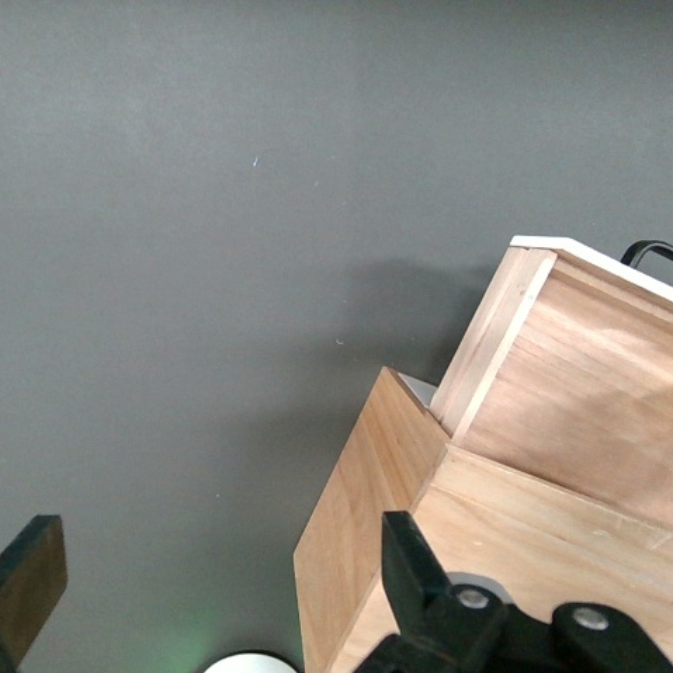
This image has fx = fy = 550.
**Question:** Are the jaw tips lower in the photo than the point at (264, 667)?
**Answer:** no

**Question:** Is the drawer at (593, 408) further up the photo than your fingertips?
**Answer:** yes

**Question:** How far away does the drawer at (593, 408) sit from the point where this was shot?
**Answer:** 479 millimetres

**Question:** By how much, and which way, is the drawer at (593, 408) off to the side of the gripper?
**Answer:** 305 millimetres right

